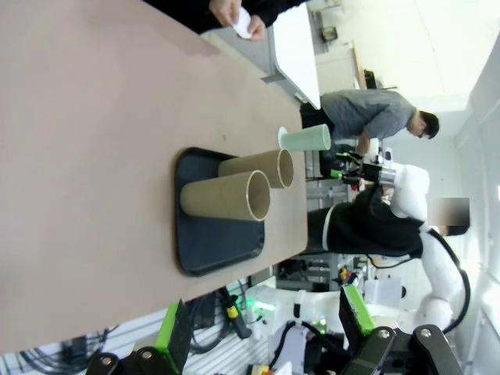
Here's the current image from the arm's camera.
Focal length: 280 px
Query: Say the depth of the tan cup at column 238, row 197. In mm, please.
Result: It's 455mm away.
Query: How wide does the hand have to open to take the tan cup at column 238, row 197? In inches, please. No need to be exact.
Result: It's about 3in across.
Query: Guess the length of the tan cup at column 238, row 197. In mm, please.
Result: close to 169mm
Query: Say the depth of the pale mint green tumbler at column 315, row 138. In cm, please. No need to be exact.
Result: Estimated at 90cm.
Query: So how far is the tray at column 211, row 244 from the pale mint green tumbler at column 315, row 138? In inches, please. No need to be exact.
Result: Looks like 20in.
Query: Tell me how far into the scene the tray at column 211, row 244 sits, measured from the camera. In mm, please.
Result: Roughly 610mm from the viewpoint.
